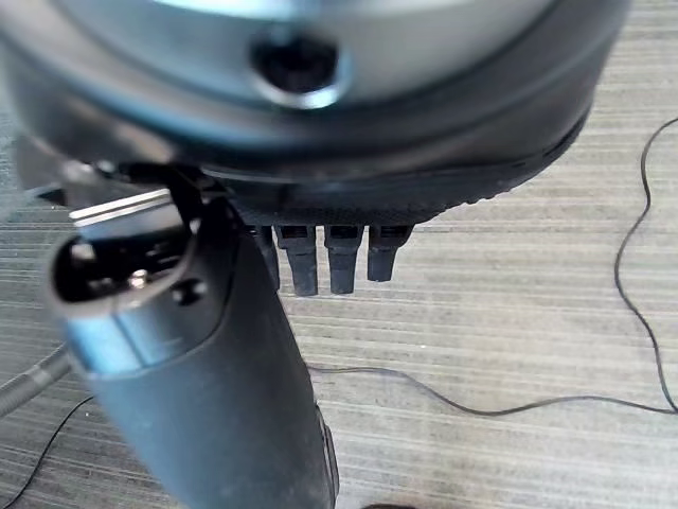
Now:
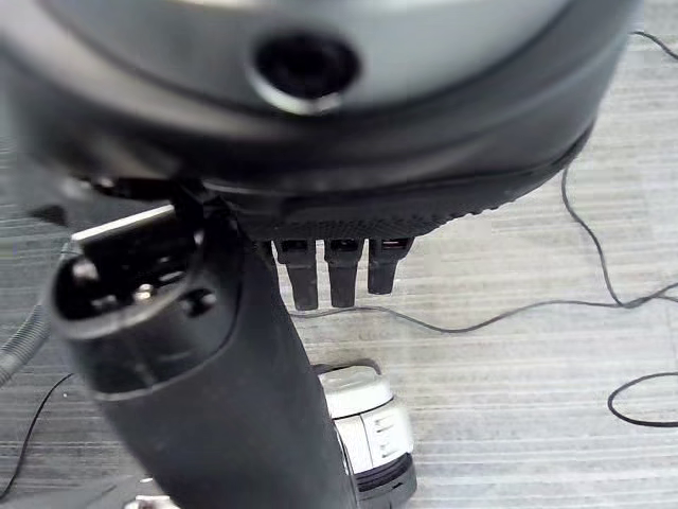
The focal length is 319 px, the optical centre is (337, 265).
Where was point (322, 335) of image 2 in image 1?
[337, 393]
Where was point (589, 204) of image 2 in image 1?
[645, 291]
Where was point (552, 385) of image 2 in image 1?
[590, 494]
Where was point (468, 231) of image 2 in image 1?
[506, 305]
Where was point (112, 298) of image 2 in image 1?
on the gripper
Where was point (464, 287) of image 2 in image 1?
[496, 365]
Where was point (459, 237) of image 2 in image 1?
[495, 310]
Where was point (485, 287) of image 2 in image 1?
[520, 368]
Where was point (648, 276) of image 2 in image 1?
out of view
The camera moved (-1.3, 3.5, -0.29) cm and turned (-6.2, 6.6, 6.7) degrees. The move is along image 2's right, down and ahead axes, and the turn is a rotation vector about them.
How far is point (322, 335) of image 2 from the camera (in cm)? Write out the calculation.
In image 1: (337, 393)
Lens distortion: small
Without the rotation = (337, 393) rotated by (6.2, -6.6, -6.7) degrees = (313, 356)
Parallax in y = 356 - 335 = 21 px
Pixels from centre = 356 - 265 = 91 px
Depth = (focal length * move down - pixels from centre * move ahead) / parallax = (319 * 3.5 - 91 * (-0.29)) / 21 = (1116.5 - (-26.39)) / 21 = 1142.89 / 21 = 54.4 cm
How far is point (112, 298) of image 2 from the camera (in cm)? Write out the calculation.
In image 1: it moves with the camera, so can't triangulate
Depth by eye ≈ 5.4 cm
